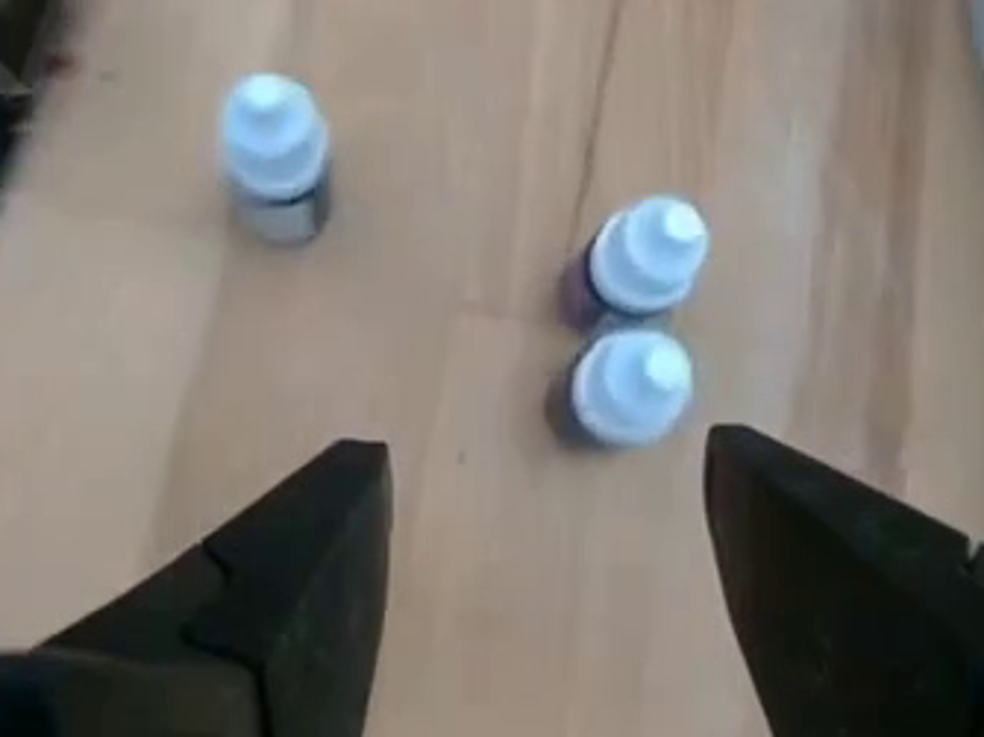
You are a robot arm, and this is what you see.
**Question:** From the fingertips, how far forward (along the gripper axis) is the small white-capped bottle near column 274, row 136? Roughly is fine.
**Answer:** 2 inches ahead.

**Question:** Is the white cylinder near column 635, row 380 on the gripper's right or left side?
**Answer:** Hmm, right.

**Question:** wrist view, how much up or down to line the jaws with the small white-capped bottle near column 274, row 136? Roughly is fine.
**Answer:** Shift 1 inch up to line up.

